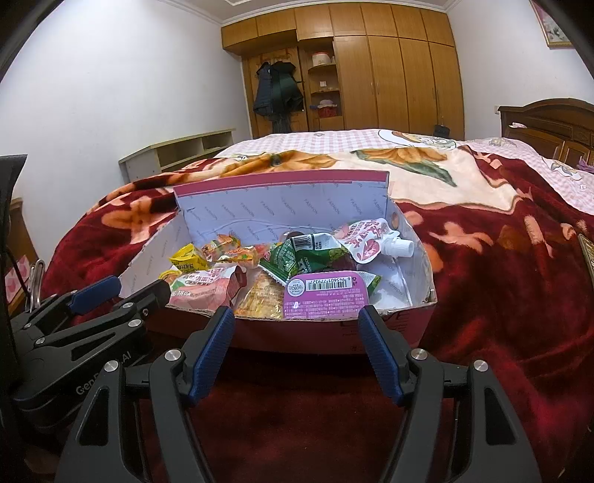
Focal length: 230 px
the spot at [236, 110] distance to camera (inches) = 105
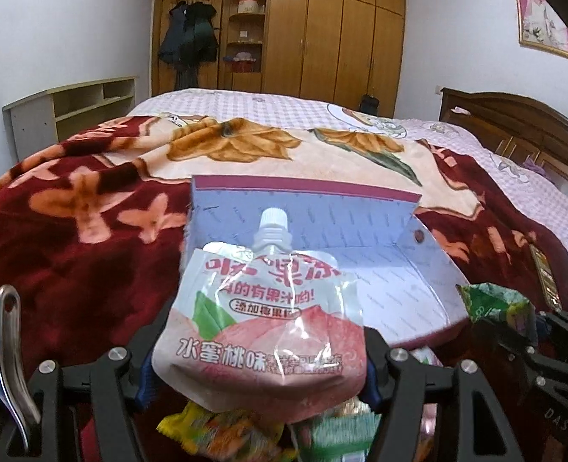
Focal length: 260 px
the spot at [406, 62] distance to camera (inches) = 90
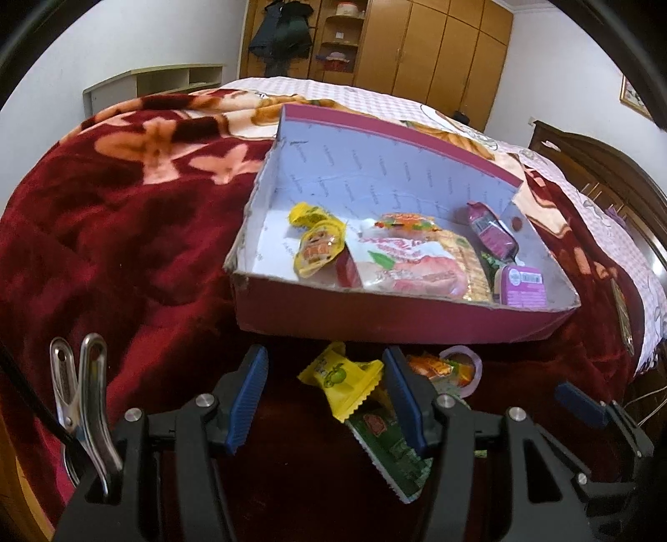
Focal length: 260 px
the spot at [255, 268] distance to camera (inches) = 7
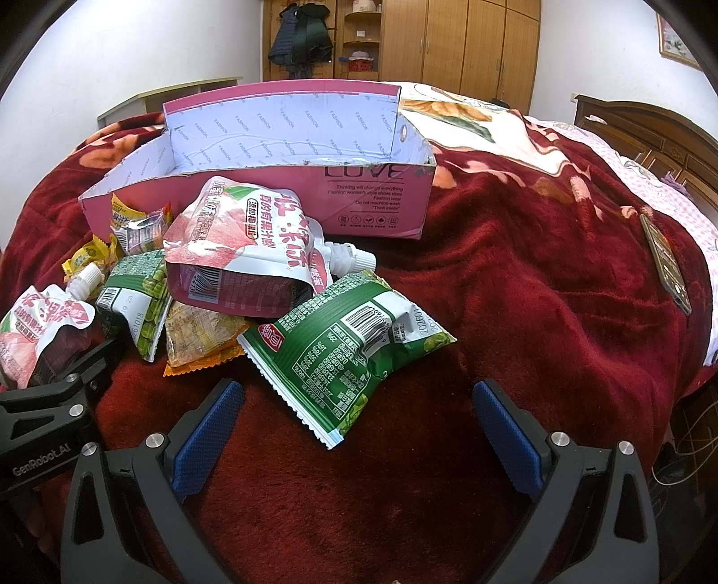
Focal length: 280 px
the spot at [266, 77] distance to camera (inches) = 94
